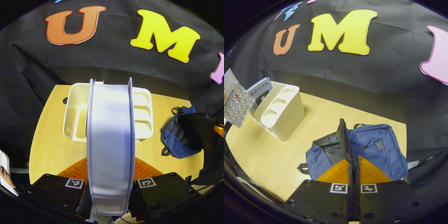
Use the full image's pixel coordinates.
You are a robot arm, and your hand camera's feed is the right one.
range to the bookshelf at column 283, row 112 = 389 mm
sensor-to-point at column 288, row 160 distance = 393 mm
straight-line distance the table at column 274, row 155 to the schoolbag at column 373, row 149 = 488 mm
